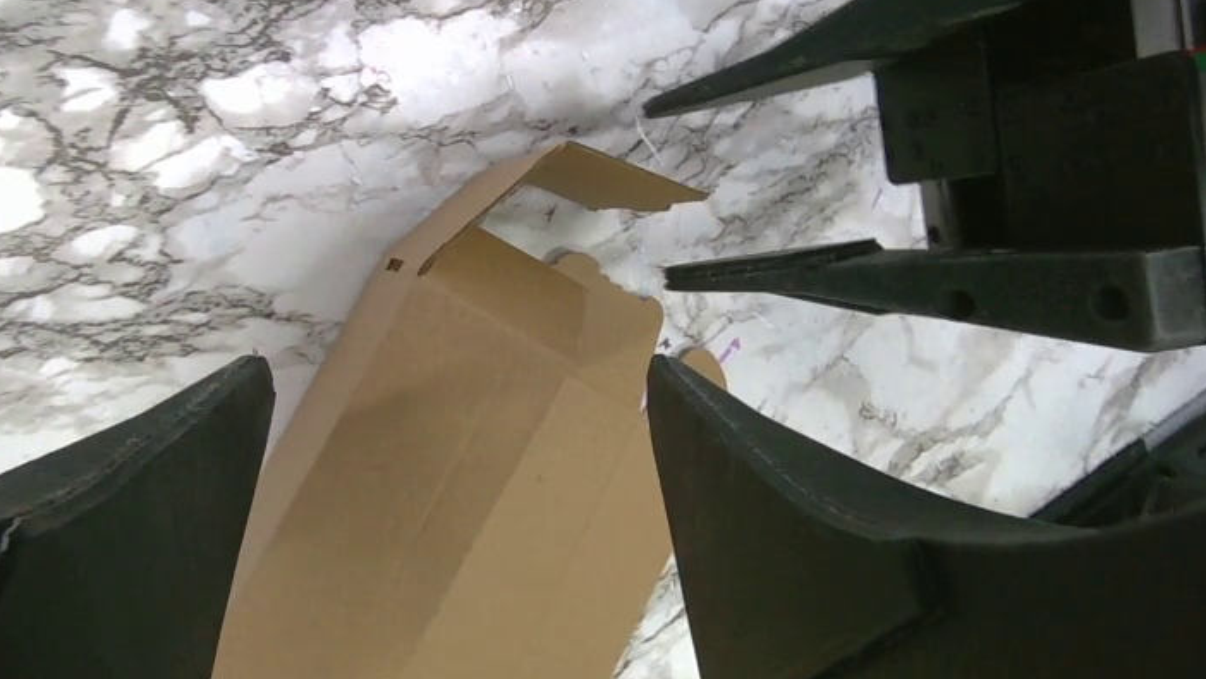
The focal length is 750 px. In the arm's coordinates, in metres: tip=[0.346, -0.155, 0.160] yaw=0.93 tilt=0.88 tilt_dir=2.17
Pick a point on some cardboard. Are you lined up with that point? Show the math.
Cardboard: at (452, 556)
Going straight down, the gripper lands at: (395, 339)
Gap right in the image ≈ 0.015 m
Gap up in the image ≈ -0.059 m
Image right, in the arm's axes = (cos(yaw), sin(yaw)) = (cos(0.93), sin(0.93)) = (0.598, 0.802)
Image up, in the arm's axes = (-sin(yaw), cos(yaw)) = (-0.802, 0.598)
Move = gap right · image right + gap up · image up = 0.015 · (0.598, 0.802) + (-0.059) · (-0.802, 0.598) = (0.056, -0.023) m
New position = tip + move = (0.346, -0.155) + (0.056, -0.023) = (0.402, -0.178) m
Distance to move = √(0.056² + (-0.023)²) = 0.061 m
Lined up (within 0.02 m)? 0.061 ≥ 0.02, so no
